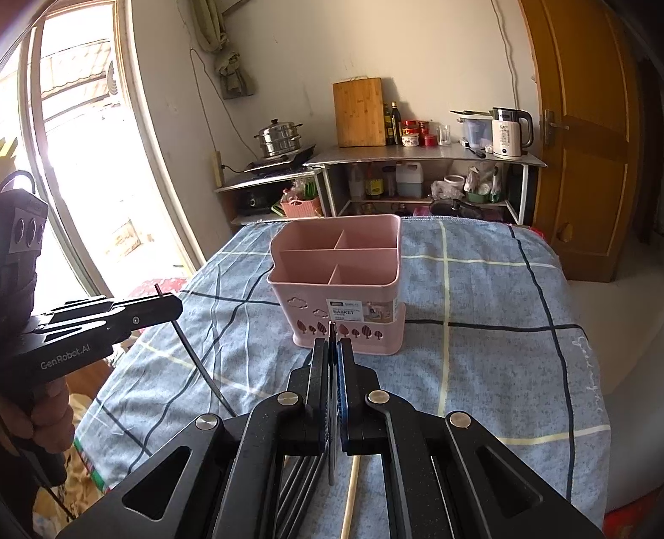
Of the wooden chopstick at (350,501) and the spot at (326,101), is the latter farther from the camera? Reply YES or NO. YES
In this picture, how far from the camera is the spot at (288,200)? As far as I can tell, the spot at (288,200) is 144 cm from the camera.
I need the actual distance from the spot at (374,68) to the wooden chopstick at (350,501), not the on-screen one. Taking depth into account, the spot at (374,68) and the wooden chopstick at (350,501) are 178 cm apart.
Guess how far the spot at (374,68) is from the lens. In camera coordinates, the spot at (374,68) has a depth of 121 cm.
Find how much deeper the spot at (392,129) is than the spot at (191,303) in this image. Relative to the spot at (191,303), the spot at (392,129) is further back by 90 cm.
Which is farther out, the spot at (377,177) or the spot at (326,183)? Between the spot at (326,183) and the spot at (377,177), the one that lies farther from the camera is the spot at (377,177).
